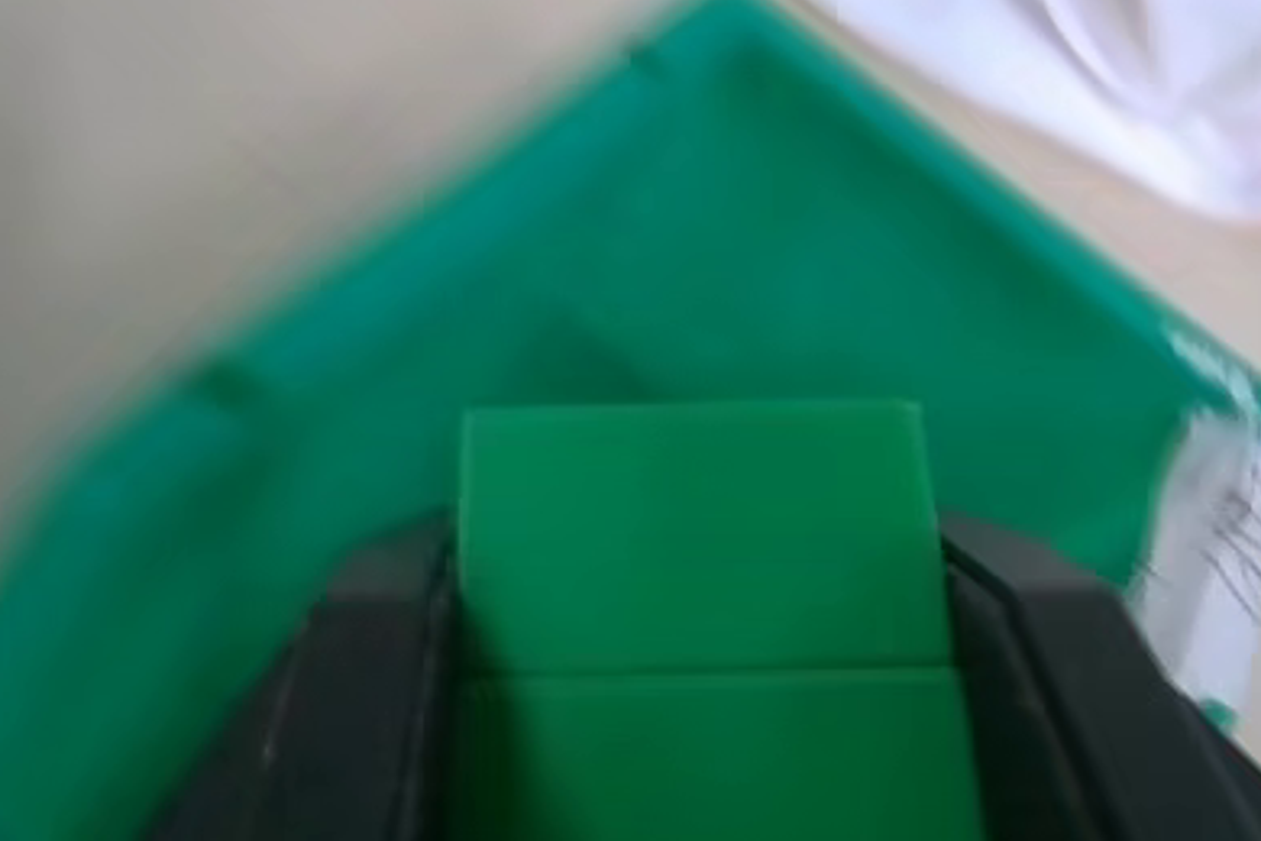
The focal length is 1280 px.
What's the end-to-end length of the green block at (712,535) (centimetres)?
approximately 3.1 centimeters
I'd like the distance from the camera to the green block at (712,535). In centimetres, please.
approximately 8.4 centimeters
